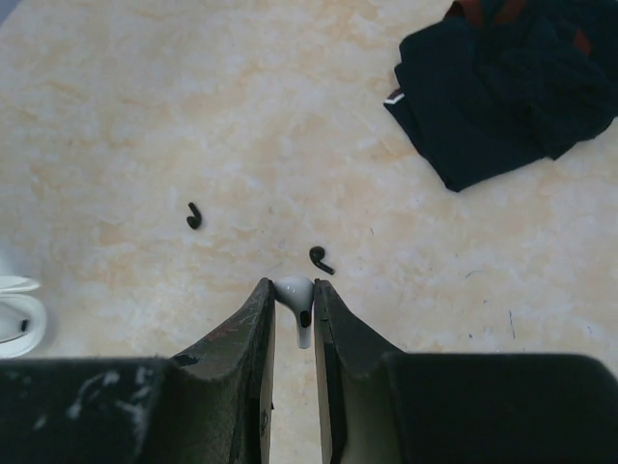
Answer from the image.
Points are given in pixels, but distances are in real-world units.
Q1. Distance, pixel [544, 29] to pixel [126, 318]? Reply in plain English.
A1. I'd say 0.497 m.

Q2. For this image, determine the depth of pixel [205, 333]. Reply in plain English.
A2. Looks like 0.366 m.

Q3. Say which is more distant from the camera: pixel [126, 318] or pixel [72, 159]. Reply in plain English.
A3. Farther: pixel [72, 159]

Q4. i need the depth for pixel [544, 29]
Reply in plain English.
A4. That's 0.360 m.

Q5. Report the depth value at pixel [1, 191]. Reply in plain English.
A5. Somewhere near 0.438 m.

